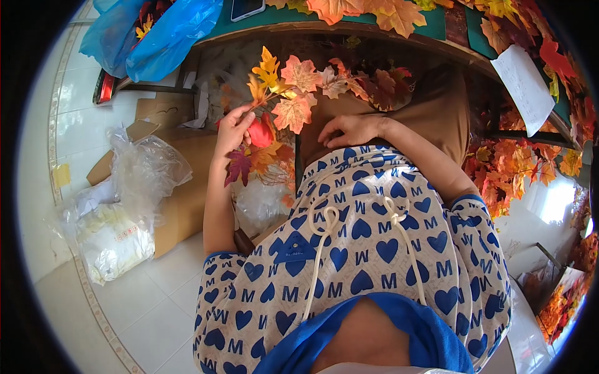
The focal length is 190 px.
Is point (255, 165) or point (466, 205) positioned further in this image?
point (255, 165)

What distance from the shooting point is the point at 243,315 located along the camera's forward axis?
0.178m

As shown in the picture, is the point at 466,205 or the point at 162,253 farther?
the point at 162,253

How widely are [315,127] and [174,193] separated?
76.9 centimetres

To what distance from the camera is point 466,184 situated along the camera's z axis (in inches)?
10.45

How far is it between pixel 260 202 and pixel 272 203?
72 mm

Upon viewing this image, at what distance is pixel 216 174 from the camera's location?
0.364 metres

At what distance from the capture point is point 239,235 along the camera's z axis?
0.396 meters

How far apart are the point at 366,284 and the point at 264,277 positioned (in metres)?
0.126

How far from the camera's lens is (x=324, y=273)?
191 millimetres

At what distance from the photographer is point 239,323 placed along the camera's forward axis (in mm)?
169

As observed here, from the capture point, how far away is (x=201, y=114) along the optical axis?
120.1 cm

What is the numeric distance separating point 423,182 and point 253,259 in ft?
0.918

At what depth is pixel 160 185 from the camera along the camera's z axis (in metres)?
0.630

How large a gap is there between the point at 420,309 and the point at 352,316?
0.229 feet

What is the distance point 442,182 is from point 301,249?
0.260 meters

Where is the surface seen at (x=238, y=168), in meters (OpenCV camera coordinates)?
(-0.158, -0.045, 0.393)

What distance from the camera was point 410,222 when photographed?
216mm

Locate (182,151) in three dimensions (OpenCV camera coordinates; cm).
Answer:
(-74.9, -21.8, 92.2)

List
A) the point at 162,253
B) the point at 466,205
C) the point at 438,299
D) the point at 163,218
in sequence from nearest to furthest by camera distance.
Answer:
1. the point at 438,299
2. the point at 466,205
3. the point at 163,218
4. the point at 162,253

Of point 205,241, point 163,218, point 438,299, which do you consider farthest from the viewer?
point 163,218

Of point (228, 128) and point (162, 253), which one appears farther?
point (162, 253)

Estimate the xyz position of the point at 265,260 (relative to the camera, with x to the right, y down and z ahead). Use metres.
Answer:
(-0.062, 0.096, 0.244)
